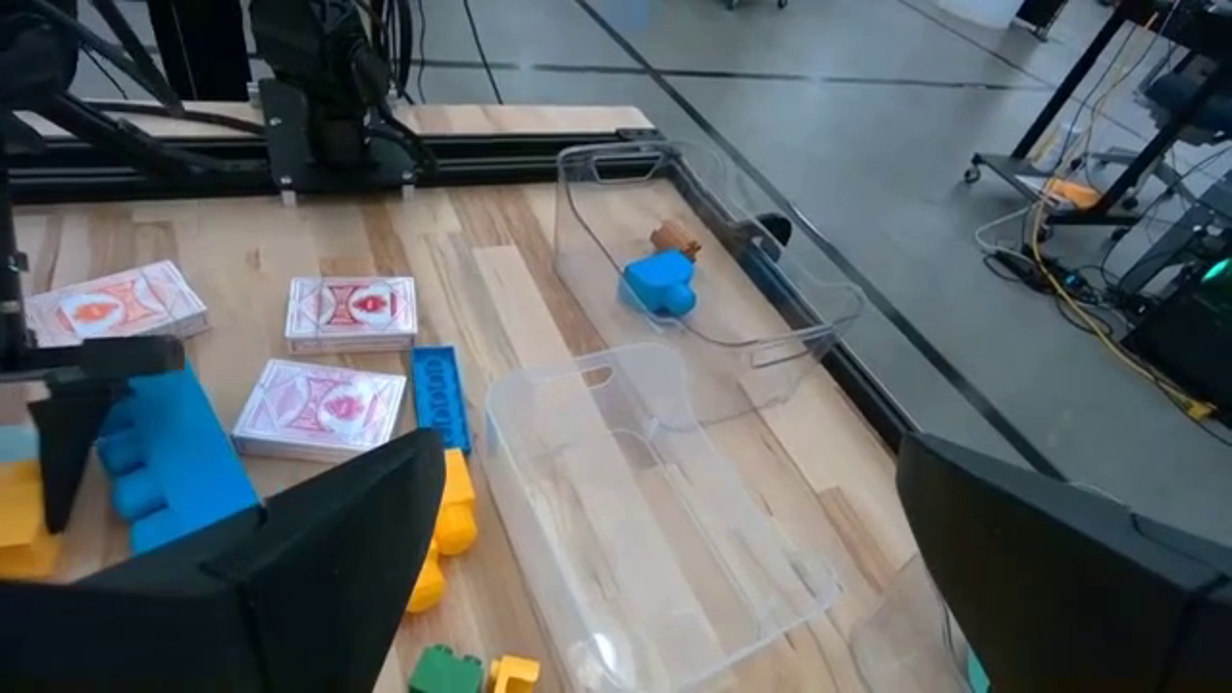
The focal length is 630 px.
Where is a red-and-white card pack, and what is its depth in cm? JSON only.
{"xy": [322, 410], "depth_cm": 41.0}
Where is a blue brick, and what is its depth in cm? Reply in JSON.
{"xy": [434, 359], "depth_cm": 46.6}
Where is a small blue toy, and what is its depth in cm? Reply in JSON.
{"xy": [174, 464], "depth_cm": 34.8}
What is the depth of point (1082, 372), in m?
2.259
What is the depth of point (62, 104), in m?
0.467
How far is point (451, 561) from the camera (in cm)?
37.6
